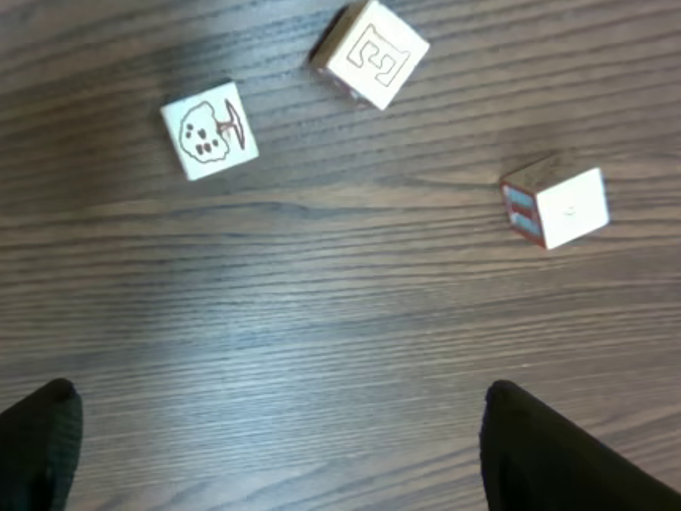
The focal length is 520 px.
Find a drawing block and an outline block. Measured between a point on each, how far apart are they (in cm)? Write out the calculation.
Drawing block: pixel (209, 130), depth ≈ 19.5 cm
Outline block: pixel (372, 51), depth ≈ 19.4 cm
Offset across the image ≈ 6.8 cm
Depth offset = 19.5 - 19.4 = 0.1 cm
Distance = √(offset across the image² + depth offset²) = √(6.8² + 0.1²) = 6.8 cm
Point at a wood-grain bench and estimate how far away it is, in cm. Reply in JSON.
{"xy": [239, 290], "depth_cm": 25.1}
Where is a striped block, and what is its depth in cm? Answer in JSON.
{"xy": [556, 206], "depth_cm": 22.8}
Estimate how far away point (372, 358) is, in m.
0.275
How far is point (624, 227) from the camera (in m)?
0.272
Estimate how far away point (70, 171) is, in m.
0.221
